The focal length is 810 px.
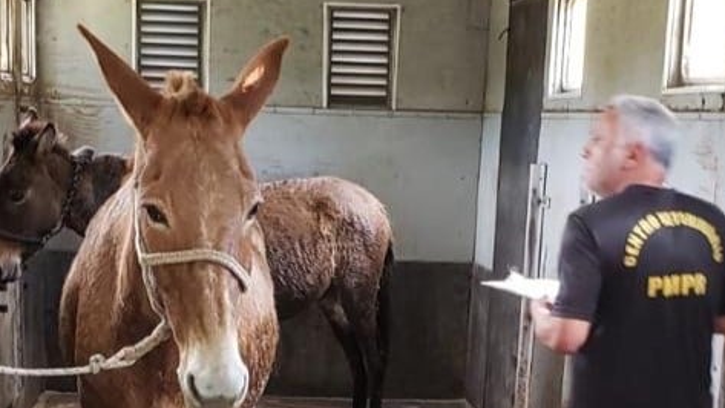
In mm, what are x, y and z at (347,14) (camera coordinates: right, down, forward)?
(-100, -1218, 5221)

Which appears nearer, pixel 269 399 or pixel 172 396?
pixel 172 396

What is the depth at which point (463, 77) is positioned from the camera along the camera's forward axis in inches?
209

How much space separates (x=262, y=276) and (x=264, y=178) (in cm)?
250

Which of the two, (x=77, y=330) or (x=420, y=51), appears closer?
(x=77, y=330)

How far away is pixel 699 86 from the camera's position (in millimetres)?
2856

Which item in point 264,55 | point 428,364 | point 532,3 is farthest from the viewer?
point 428,364

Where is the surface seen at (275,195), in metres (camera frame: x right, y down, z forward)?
(-0.48, -0.05, 4.41)

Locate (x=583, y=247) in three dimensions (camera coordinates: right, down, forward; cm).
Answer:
(49, 10, 186)

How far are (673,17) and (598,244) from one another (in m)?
1.53

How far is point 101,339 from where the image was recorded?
2192 millimetres

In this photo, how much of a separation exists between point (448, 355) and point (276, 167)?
1680 millimetres

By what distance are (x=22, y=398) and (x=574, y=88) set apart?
334 cm

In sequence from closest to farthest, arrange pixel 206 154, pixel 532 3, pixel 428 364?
pixel 206 154 → pixel 532 3 → pixel 428 364

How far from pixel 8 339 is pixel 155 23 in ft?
7.05

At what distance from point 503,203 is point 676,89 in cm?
196

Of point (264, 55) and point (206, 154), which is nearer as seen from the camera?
point (206, 154)

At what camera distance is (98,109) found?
16.6 ft

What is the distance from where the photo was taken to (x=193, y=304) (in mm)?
1594

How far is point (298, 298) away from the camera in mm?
4272

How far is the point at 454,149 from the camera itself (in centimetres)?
536

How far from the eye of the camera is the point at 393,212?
538 centimetres

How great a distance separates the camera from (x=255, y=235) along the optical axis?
2681 millimetres
